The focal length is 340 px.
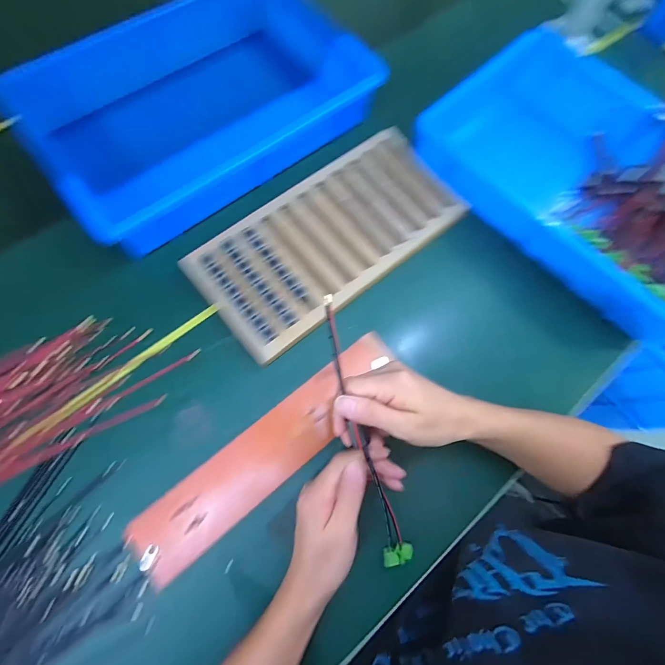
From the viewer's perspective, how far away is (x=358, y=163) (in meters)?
0.481

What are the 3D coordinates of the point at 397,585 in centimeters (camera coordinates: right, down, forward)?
(7.2, 27.7, 36.8)

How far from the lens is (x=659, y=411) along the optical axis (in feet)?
2.792

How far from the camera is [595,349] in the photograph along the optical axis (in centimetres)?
48.0

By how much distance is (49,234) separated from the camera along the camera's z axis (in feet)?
2.235

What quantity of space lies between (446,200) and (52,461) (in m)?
0.589

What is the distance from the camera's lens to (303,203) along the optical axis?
18.32 inches

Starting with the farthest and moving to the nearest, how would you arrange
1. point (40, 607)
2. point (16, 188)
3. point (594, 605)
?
point (16, 188) > point (40, 607) > point (594, 605)

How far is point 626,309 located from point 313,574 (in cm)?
47.6

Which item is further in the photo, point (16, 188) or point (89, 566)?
point (16, 188)

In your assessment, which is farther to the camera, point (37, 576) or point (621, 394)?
point (621, 394)

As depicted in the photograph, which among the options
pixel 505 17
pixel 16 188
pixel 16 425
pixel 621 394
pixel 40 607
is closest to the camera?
pixel 40 607

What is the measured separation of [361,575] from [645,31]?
101.4 centimetres

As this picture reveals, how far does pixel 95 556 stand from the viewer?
35.1 cm

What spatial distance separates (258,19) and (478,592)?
0.826 metres

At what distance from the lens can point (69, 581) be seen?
0.338 m

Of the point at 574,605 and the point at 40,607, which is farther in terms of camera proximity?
the point at 40,607

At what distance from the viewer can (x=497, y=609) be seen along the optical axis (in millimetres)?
255

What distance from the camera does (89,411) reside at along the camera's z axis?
39.5 cm

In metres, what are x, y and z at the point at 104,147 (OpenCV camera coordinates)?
(-0.345, -0.279, 0.507)

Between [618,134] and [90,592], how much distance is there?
896mm

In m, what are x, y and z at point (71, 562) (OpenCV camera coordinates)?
(-0.268, 0.236, 0.345)

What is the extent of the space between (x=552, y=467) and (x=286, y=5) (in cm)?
76.6
